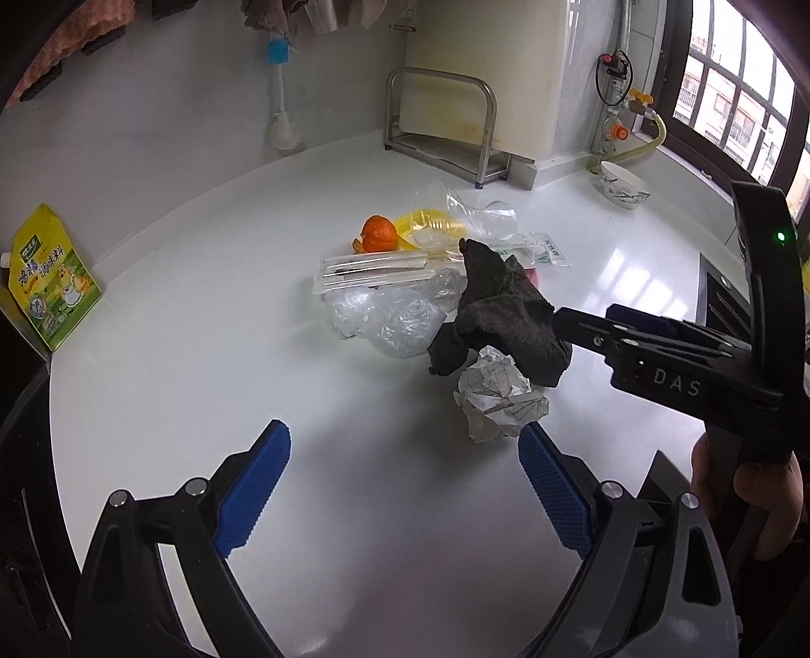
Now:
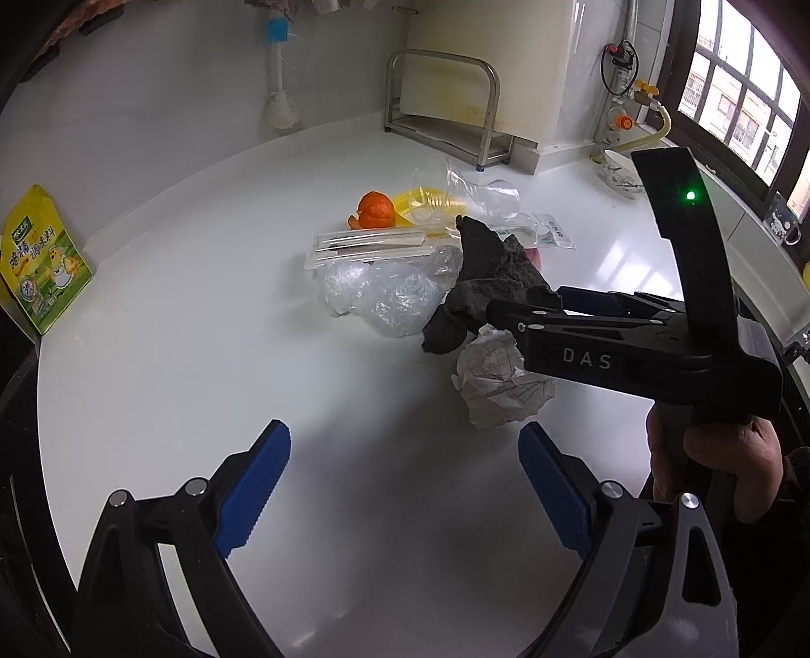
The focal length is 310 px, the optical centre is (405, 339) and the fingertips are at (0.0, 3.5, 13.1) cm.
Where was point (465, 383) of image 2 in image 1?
[466, 400]
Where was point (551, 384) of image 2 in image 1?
[544, 403]
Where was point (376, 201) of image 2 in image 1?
[379, 225]
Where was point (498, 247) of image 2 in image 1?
[500, 267]
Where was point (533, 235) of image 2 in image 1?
[529, 255]
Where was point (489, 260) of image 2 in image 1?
[493, 280]
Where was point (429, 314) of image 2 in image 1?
[431, 336]
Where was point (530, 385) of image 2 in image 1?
[525, 404]
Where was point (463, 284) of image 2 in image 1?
[471, 305]
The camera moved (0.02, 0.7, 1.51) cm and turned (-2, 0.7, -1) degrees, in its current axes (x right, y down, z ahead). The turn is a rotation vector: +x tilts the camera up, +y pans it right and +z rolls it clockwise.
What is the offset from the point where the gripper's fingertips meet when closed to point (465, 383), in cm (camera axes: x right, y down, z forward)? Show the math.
Same point in image 1: (466, 400)
Lens distortion: small
Corrected for the turn = (466, 400) rotated by (2, -0.7, 1) degrees = (461, 390)
Disparity in y = 390 - 383 = 7 px, too small to triangulate
Depth ≈ 17.1 cm
Right of the camera = (x - centre x) * depth / focal length = (465 - 405) * 17.1 / 310 = 3.3 cm
Down from the camera = (y - centre y) * depth / focal length = (383 - 339) * 17.1 / 310 = 2.4 cm
Offset = (right, down, depth) - fingertips = (3.3, 2.4, 17.1) - (0.0, 3.5, 13.1) = (3.3, -1.1, 4.0) cm
Would closing now pinch that exact spot? no
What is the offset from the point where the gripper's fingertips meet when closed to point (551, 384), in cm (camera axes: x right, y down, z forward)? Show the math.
Same point in image 1: (544, 403)
Lens distortion: small
Corrected for the turn = (544, 403) rotated by (2, -0.7, 1) degrees = (538, 394)
Disparity in x = 538 - 551 = -13 px
Pixels from centre = 538 - 405 = 133 px
Depth = (focal length * move right - pixels from centre * move ahead) / disparity = (310 * 0.02 - 133 * 1.51) / (-13) = (6.2 - 200.83) / (-13) = -194.63 / (-13) = 15.0 cm
Right of the camera ≈ 7.7 cm
Down from the camera ≈ 2.4 cm
Offset = (right, down, depth) - fingertips = (7.7, 2.4, 15.0) - (0.0, 3.5, 13.1) = (7.7, -1.1, 1.9) cm
Would closing now pinch that exact spot? no
